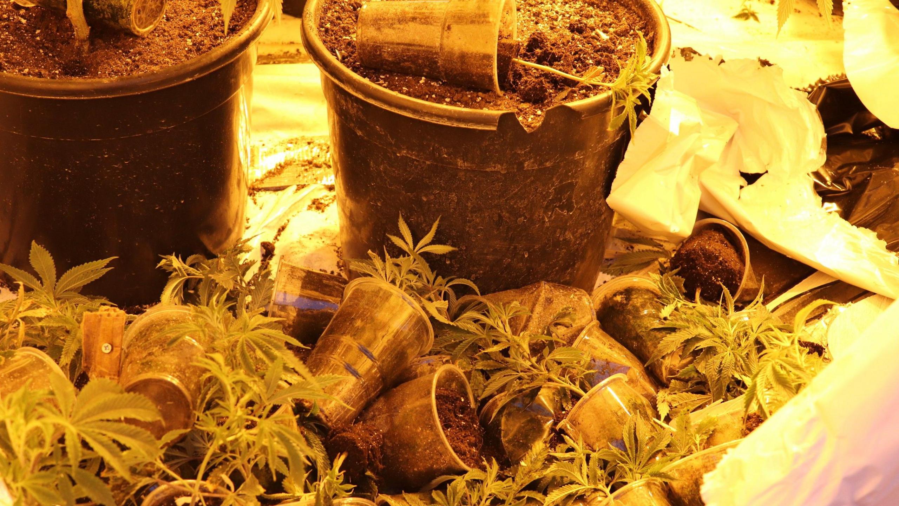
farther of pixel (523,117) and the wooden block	pixel (523,117)
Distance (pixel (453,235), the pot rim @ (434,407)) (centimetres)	20
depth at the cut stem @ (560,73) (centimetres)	91
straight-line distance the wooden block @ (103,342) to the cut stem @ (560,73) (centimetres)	44
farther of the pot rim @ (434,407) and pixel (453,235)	pixel (453,235)
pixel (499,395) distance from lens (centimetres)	88
